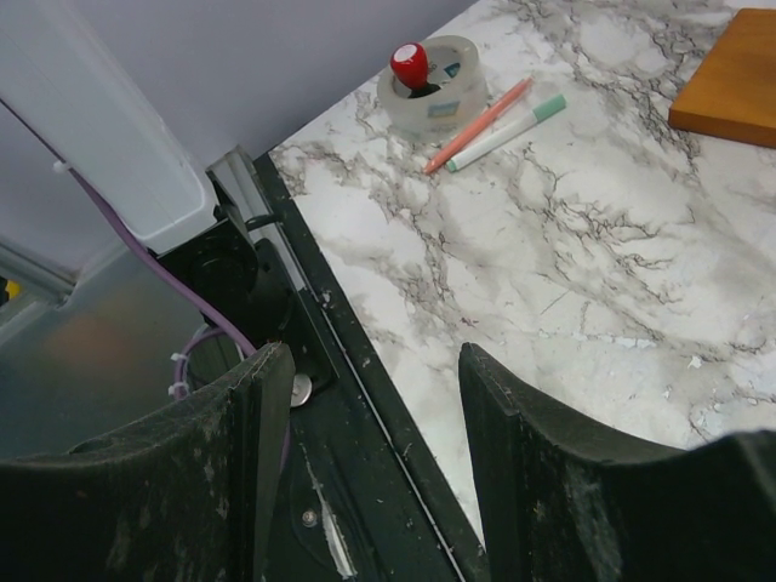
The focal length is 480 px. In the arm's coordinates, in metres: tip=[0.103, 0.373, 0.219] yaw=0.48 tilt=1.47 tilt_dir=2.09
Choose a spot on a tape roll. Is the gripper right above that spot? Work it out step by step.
Tape roll: at (429, 118)
Going straight down, the gripper lands at: (504, 488)
Error right in the image ≈ -0.019 m
Error up in the image ≈ 0.341 m
Image right, in the arm's axes = (cos(yaw), sin(yaw)) = (cos(0.48), sin(0.48)) = (0.887, 0.462)
Image up, in the arm's axes = (-sin(yaw), cos(yaw)) = (-0.462, 0.887)
Move = error right · image right + error up · image up = -0.019 · (0.887, 0.462) + 0.341 · (-0.462, 0.887) = (-0.174, 0.294) m
Target = tip + move = (0.103, 0.373) + (-0.174, 0.294) = (-0.071, 0.667) m
Distance to move = √((-0.174)² + 0.294²) = 0.342 m
Lined up (within 0.02 m)? 0.342 ≥ 0.02, so no
